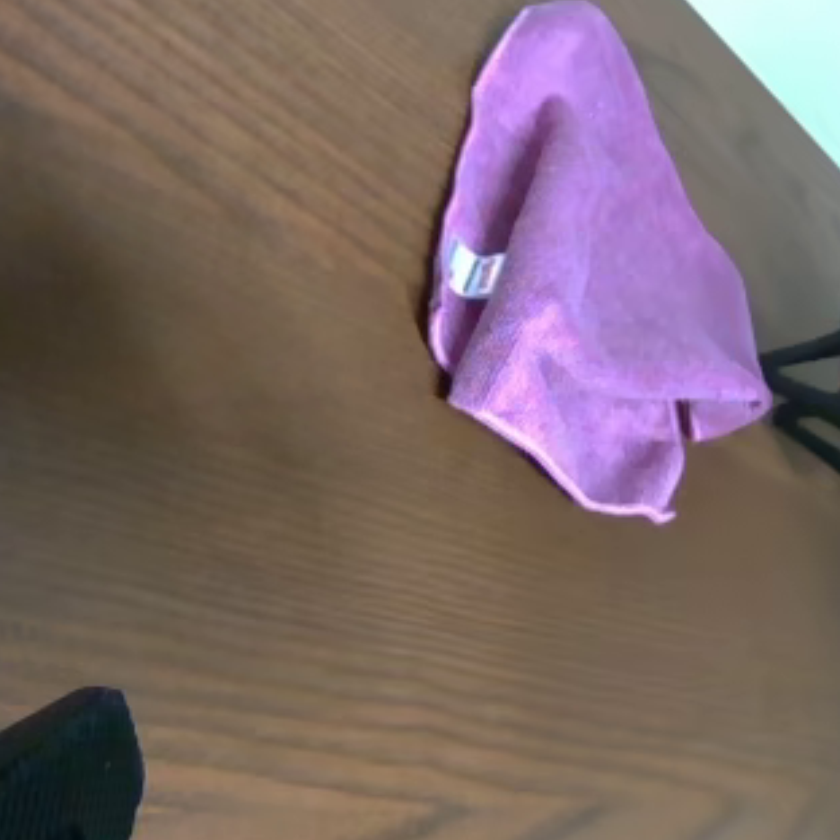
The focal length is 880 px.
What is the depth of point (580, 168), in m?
0.39
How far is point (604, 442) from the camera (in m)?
0.39
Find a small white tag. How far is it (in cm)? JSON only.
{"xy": [475, 270], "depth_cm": 36.4}
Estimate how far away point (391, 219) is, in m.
0.35
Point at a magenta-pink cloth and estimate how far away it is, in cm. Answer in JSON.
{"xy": [601, 359], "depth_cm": 37.2}
